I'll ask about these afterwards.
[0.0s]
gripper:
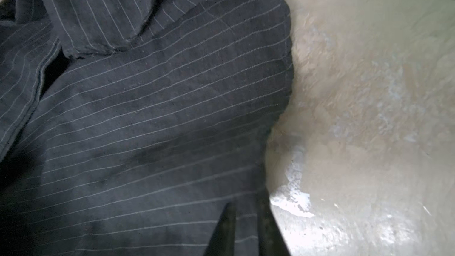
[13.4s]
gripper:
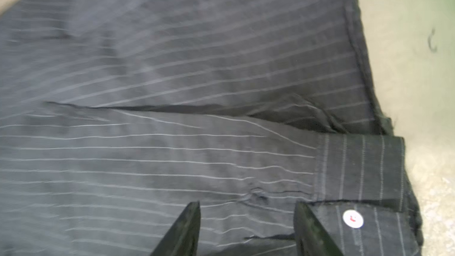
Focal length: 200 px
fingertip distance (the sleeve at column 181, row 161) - 10.9 cm.
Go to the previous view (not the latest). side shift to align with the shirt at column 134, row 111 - 10.1 cm to the left.
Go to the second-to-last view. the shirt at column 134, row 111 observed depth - 18.5 cm.
